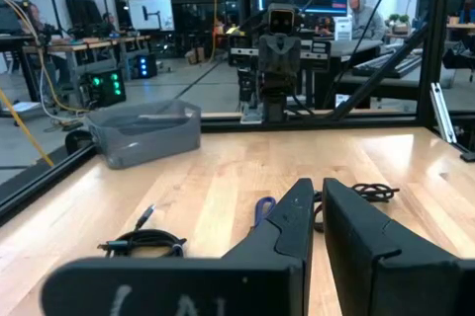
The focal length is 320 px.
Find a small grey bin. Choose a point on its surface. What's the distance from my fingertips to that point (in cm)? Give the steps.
Where the fingertips would meet: pixel (315, 197), depth ≈ 11.0 cm
Small grey bin: pixel (142, 132), depth ≈ 59.9 cm
Ahead = object depth - fingertip depth = 59.9 - 11.0 = 48.9 cm
Right of the fingertips ≈ -27.8 cm
Down from the fingertips ≈ -3.5 cm
Straight-line distance = √(ahead² + right² + down²) = √(48.9² + (-27.8)² + (-3.5)²) = 56.4 cm
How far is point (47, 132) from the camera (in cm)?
337.4
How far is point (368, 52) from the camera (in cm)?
127.0
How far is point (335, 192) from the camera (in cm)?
9.2
